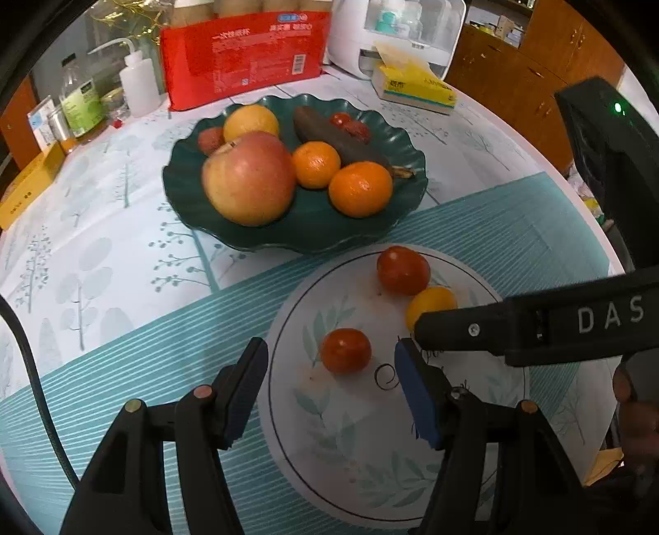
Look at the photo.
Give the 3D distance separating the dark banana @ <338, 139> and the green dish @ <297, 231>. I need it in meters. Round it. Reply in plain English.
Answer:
Close to 0.09 m.
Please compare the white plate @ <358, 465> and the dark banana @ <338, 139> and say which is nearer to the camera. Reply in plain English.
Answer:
Should be the white plate.
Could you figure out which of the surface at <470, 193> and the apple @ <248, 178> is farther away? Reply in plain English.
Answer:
The surface at <470, 193> is further.
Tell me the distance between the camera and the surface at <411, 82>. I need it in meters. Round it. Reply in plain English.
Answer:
It's roughly 0.30 m from the lens.
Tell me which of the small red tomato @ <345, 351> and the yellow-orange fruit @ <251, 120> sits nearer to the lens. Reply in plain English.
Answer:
The small red tomato, it seems.
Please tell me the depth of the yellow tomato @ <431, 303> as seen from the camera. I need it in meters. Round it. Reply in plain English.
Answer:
Approximately 0.14 m.
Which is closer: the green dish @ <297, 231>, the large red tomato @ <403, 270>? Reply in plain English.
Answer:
The large red tomato.
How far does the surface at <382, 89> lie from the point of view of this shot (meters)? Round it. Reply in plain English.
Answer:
It's about 0.32 m away.
